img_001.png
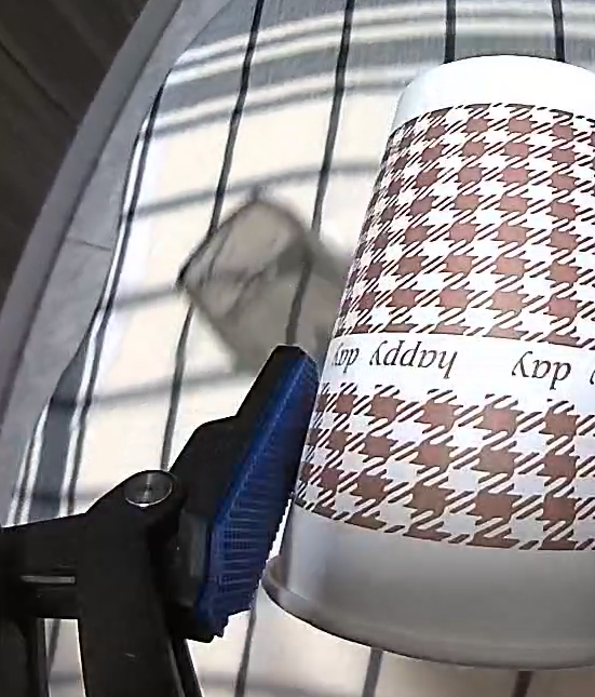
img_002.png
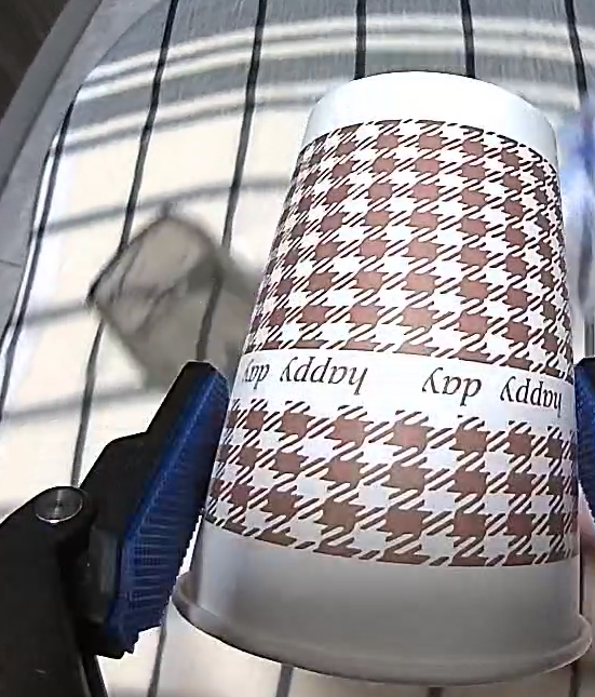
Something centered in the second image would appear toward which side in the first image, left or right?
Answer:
right
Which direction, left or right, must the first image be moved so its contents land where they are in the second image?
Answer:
left
